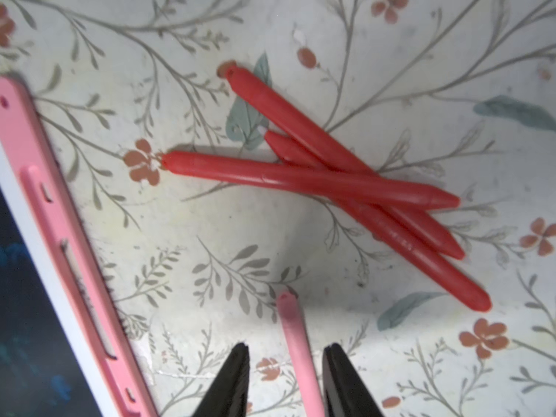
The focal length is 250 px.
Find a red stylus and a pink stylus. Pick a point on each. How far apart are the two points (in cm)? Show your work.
Red stylus: pixel (334, 184), depth ≈ 9.3 cm
Pink stylus: pixel (287, 304), depth ≈ 11.1 cm
Gap across the image ≈ 5.1 cm
Depth gap = 11.1 − 9.3 = 1.8 cm
Total distance = √(gap across the image² + depth gap²) = √(5.1² + 1.8²) = 5.4 cm
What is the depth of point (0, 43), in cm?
9.9
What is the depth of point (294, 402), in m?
0.12
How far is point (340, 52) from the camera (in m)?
0.09
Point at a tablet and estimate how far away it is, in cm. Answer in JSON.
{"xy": [37, 381], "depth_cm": 12.4}
